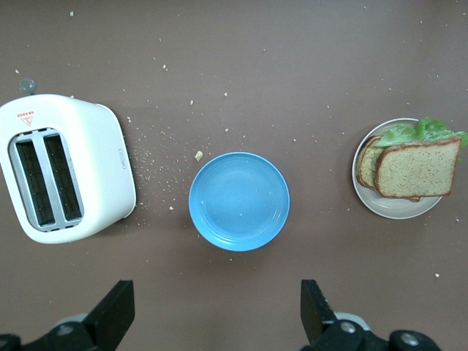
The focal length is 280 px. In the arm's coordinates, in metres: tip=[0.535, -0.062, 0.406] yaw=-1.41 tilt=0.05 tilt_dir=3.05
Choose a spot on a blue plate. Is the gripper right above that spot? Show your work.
Blue plate: pixel (239, 194)
Where the gripper would land: (234, 181)
Error right in the image ≈ 0.010 m
Error up in the image ≈ -0.026 m
Image right, in the arm's axes = (cos(yaw), sin(yaw)) = (cos(-1.41), sin(-1.41)) = (0.160, -0.987)
Image up, in the arm's axes = (-sin(yaw), cos(yaw)) = (0.987, 0.160)
Move = error right × image right + error up × image up = 0.010 × (0.160, -0.987) + (-0.026) × (0.987, 0.160) = (-0.024, -0.014) m
New position = tip + move = (0.535, -0.062) + (-0.024, -0.014) = (0.511, -0.076) m
Length of the move = √((-0.024)² + (-0.014)²) = 0.028 m
Lined up (within 0.02 m)? 0.028 ≥ 0.02, so no
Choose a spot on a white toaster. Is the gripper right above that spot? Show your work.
White toaster: pixel (63, 156)
Where the gripper would land: (234, 181)
Error right in the image ≈ -0.253 m
Error up in the image ≈ 0.063 m
Image right, in the arm's axes = (cos(yaw), sin(yaw)) = (cos(-1.41), sin(-1.41)) = (0.160, -0.987)
Image up, in the arm's axes = (-sin(yaw), cos(yaw)) = (0.987, 0.160)
Move = error right × image right + error up × image up = -0.253 × (0.160, -0.987) + 0.063 × (0.987, 0.160) = (0.022, 0.260) m
New position = tip + move = (0.535, -0.062) + (0.022, 0.260) = (0.557, 0.198) m
Length of the move = √(0.022² + 0.260²) = 0.261 m
Lined up (within 0.02 m)? 0.261 ≥ 0.02, so no
